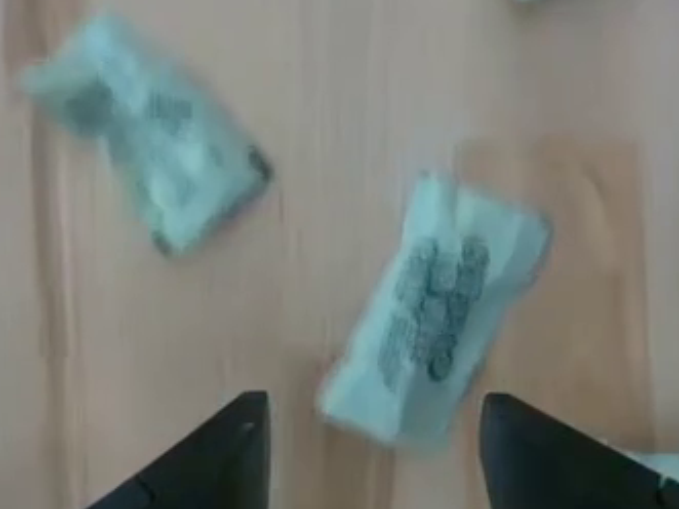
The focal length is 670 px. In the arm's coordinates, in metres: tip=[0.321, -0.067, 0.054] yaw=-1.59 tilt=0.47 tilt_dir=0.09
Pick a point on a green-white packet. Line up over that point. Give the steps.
Green-white packet: pixel (460, 271)
Going straight down, the gripper lands at: (372, 410)
Error right in the image ≈ 0.020 m
Error up in the image ≈ 0.032 m
Image right, in the arm's axes = (cos(yaw), sin(yaw)) = (cos(-1.59), sin(-1.59)) = (-0.019, -1.000)
Image up, in the arm's axes = (-sin(yaw), cos(yaw)) = (1.000, -0.019)
Move = error right × image right + error up × image up = 0.020 × (-0.019, -1.000) + 0.032 × (1.000, -0.019) = (0.032, -0.021) m
Target = tip + move = (0.321, -0.067) + (0.032, -0.021) = (0.353, -0.088) m
Length of the move = √(0.032² + (-0.021)²) = 0.038 m
Lined up before moving (within 0.02 m)? 0.038 ≥ 0.02, so no
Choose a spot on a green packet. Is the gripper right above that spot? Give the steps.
Green packet: pixel (113, 91)
Going straight down, the gripper lands at: (372, 410)
Error right in the image ≈ -0.061 m
Error up in the image ≈ 0.076 m
Image right, in the arm's axes = (cos(yaw), sin(yaw)) = (cos(-1.59), sin(-1.59)) = (-0.019, -1.000)
Image up, in the arm's axes = (-sin(yaw), cos(yaw)) = (1.000, -0.019)
Move = error right × image right + error up × image up = -0.061 × (-0.019, -1.000) + 0.076 × (1.000, -0.019) = (0.077, 0.060) m
Target = tip + move = (0.321, -0.067) + (0.077, 0.060) = (0.398, -0.007) m
Length of the move = √(0.077² + 0.060²) = 0.098 m
Lined up (within 0.02 m)? 0.098 ≥ 0.02, so no
